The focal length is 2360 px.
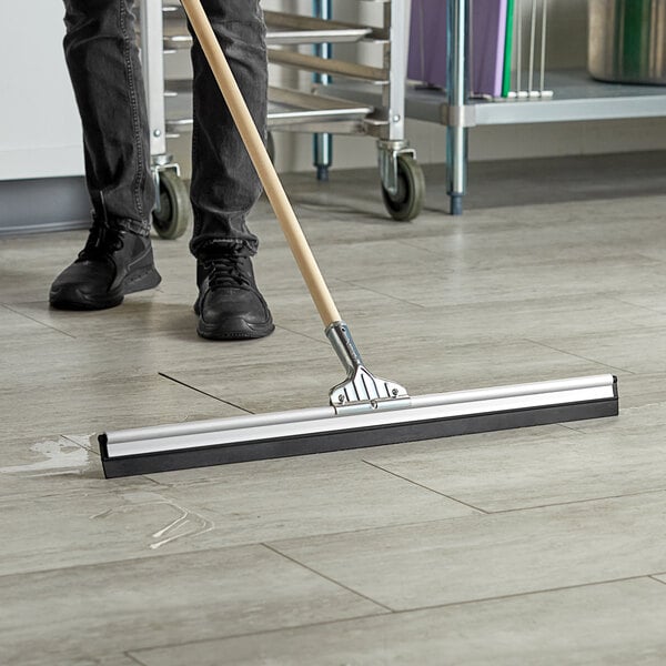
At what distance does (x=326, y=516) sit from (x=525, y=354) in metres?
0.88

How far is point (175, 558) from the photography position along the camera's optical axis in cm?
174

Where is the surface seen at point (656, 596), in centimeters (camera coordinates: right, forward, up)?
(22, 161, -18)

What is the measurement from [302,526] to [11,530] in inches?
9.0

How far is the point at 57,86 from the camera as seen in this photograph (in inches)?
155

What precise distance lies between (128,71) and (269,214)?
1202 mm

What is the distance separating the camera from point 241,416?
2.05 m

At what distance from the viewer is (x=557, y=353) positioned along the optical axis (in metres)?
2.73

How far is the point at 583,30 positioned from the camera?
5546 millimetres

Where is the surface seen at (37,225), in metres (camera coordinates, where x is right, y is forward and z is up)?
(-0.50, 4.02, 0.18)

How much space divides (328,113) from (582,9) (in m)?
1.48

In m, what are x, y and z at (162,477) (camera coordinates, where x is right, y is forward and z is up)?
(-0.15, 2.04, -0.13)

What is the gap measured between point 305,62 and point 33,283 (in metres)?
1.25

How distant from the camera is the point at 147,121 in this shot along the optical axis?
3.27 metres

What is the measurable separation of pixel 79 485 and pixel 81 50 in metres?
1.22

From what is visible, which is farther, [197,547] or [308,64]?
[308,64]

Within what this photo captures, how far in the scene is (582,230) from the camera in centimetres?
409

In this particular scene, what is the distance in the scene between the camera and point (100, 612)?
1.58 m

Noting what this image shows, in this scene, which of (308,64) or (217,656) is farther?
(308,64)

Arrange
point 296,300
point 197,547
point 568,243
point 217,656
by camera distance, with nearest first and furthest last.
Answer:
point 217,656 → point 197,547 → point 296,300 → point 568,243

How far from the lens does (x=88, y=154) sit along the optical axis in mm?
3239

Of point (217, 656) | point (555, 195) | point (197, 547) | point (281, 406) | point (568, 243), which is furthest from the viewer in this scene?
point (555, 195)

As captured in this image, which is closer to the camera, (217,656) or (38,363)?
(217,656)
